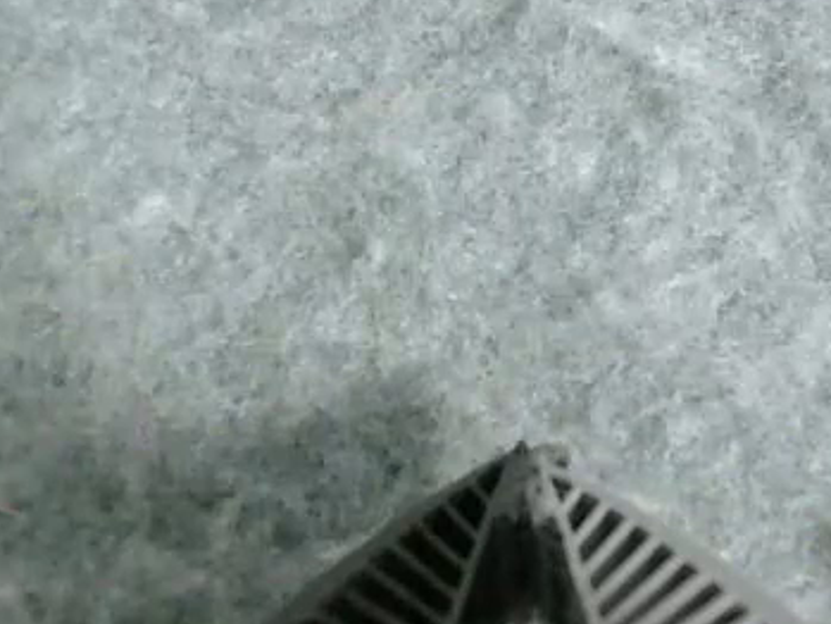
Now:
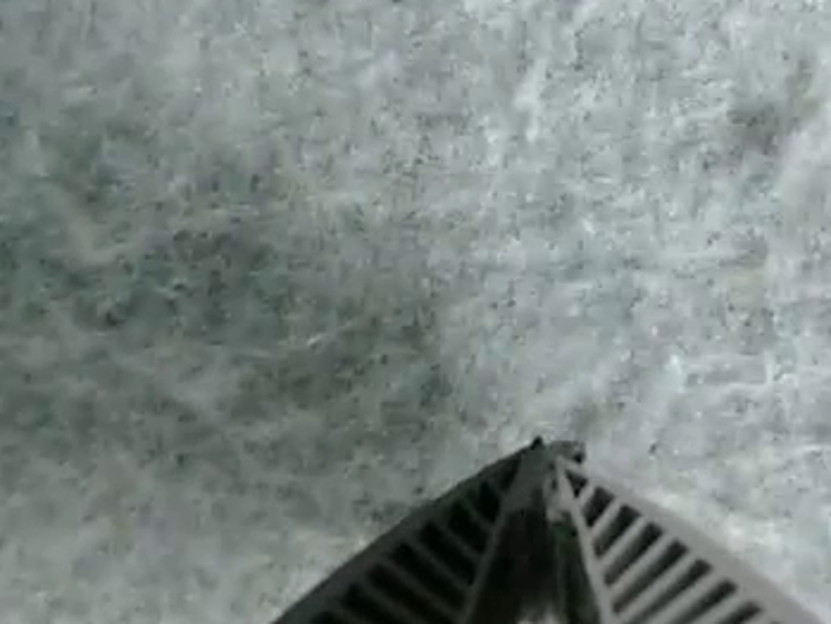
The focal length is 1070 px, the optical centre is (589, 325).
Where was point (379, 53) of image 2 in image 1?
out of view
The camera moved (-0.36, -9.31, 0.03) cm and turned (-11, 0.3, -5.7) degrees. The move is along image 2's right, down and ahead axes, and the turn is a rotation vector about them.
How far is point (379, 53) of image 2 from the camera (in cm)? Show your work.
Match in image 1: out of view, so can't triangulate
Depth by eye ~ 15.3 cm
